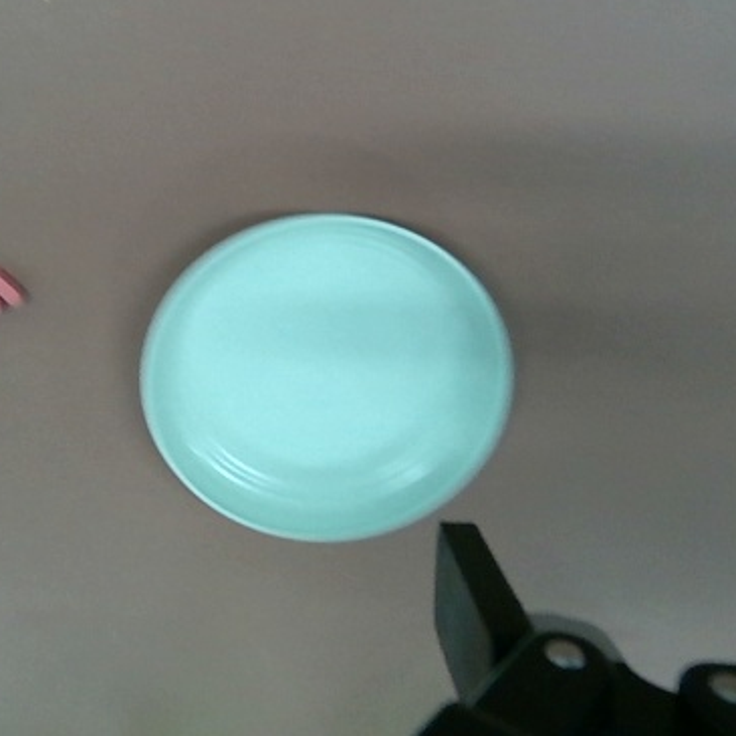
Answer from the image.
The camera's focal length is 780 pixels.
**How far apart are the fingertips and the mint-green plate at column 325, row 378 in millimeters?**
281 mm

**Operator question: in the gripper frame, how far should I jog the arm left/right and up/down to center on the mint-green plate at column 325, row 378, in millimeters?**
right by 48 mm, down by 42 mm

